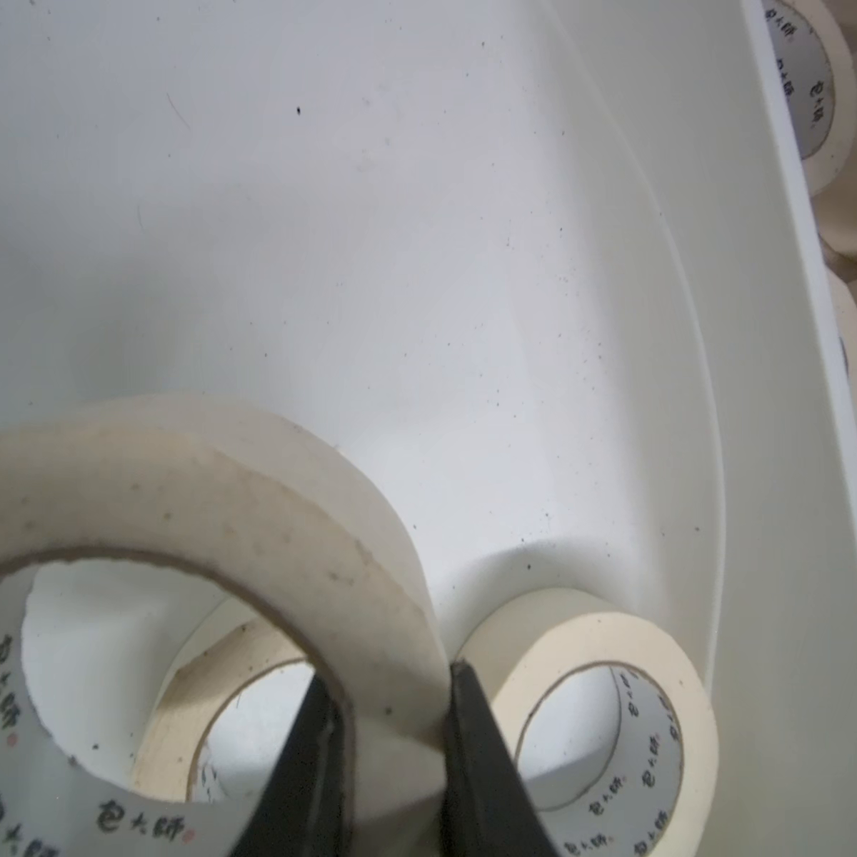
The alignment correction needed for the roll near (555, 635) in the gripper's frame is 0.062 meters right and 0.070 meters down.
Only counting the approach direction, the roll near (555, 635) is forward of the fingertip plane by 0.070 meters.
